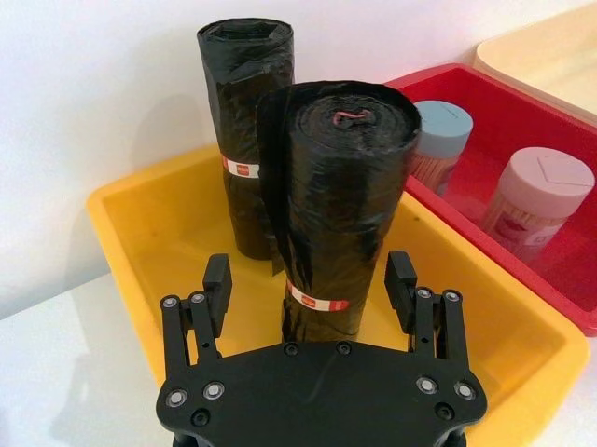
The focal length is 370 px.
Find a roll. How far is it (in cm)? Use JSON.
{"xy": [247, 56], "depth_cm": 16.9}
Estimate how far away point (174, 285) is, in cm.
25.8
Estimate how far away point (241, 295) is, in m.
0.255
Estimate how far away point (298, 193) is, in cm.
13.1
